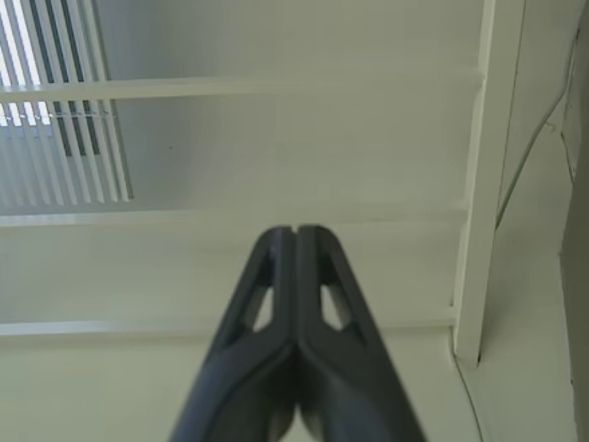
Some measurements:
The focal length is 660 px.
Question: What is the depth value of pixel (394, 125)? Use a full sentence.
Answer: The depth at pixel (394, 125) is 104.4 cm.

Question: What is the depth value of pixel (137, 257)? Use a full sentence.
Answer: The depth at pixel (137, 257) is 107.0 cm.

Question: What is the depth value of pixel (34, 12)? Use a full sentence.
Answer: The depth at pixel (34, 12) is 83.3 cm.

